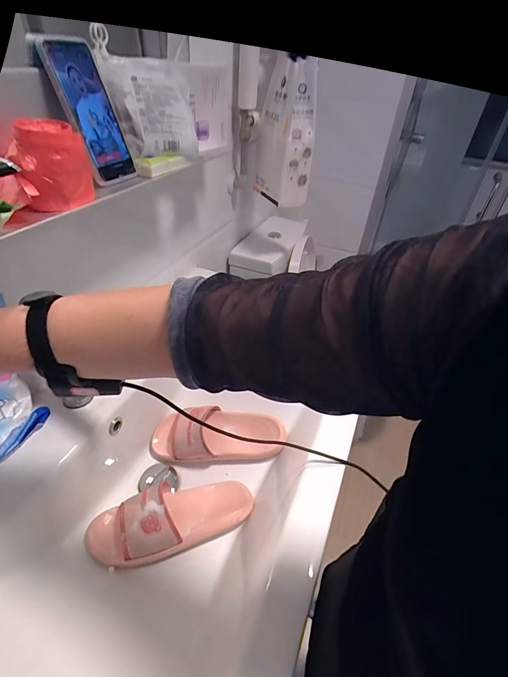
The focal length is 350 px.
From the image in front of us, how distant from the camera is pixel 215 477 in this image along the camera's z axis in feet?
2.214

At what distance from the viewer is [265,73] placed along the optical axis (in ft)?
2.814

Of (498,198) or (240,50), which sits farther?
(498,198)

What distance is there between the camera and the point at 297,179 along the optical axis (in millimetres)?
936

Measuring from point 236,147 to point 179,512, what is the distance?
2.974 feet

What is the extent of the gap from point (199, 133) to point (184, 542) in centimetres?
76.6

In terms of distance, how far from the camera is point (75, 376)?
0.312m

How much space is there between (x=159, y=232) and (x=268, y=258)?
15.82 inches

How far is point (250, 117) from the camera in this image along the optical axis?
3.110 feet

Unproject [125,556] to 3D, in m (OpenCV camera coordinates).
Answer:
(-0.188, 0.319, 0.509)

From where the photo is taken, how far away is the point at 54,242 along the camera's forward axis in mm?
620

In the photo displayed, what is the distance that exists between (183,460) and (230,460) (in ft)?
0.297

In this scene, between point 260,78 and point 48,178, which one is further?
point 260,78

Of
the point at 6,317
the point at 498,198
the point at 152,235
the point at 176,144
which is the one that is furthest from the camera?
the point at 498,198

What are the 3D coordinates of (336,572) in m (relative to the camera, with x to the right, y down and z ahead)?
(0.103, 0.292, 0.434)

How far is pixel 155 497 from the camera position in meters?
0.543

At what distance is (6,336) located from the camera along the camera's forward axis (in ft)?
0.969

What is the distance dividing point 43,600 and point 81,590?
4.5cm

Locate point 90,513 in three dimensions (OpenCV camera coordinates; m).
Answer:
(-0.271, 0.290, 0.577)

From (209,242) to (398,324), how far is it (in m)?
0.904

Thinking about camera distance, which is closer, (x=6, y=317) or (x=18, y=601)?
(x=6, y=317)

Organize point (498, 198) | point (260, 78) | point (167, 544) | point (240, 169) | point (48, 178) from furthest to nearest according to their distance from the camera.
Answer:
point (498, 198) → point (240, 169) → point (260, 78) → point (167, 544) → point (48, 178)

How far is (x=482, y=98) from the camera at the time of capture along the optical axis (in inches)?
68.04
